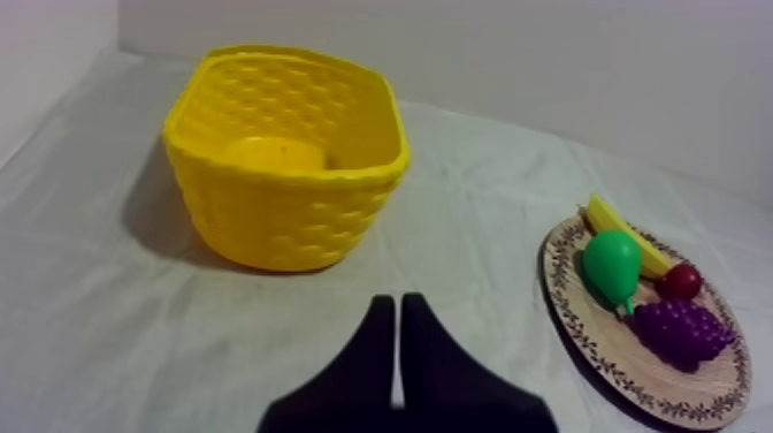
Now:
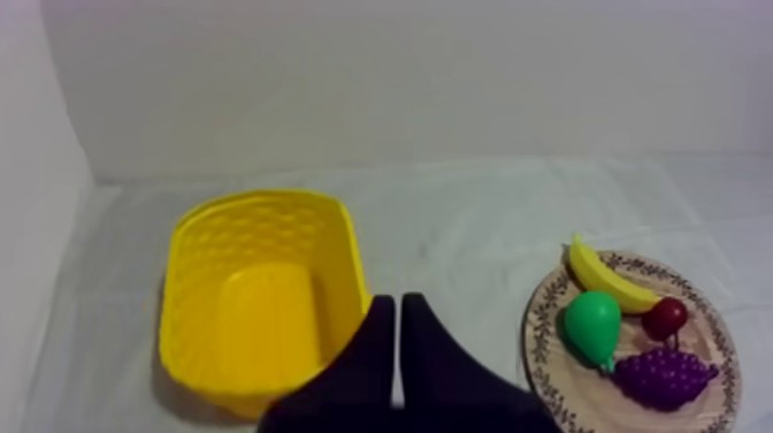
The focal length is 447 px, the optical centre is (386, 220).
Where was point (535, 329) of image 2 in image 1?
[553, 258]
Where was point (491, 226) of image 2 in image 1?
[511, 171]
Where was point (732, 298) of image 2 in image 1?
[735, 297]
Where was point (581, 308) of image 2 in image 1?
[602, 244]
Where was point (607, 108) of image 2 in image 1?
[628, 108]
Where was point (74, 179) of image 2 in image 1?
[100, 35]
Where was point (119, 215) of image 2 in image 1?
[134, 78]
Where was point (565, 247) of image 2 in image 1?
[581, 206]
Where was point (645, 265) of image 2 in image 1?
[657, 241]
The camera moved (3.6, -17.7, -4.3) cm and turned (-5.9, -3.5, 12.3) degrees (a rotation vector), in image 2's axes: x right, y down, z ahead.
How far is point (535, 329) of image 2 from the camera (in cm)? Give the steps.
In image 1: (553, 258)
Lens distortion: too large to triangulate
Depth by eye ≈ 49.5 cm
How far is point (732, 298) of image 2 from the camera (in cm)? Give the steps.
In image 1: (735, 297)
Lens distortion: too large to triangulate
Depth by eye ≈ 53.6 cm
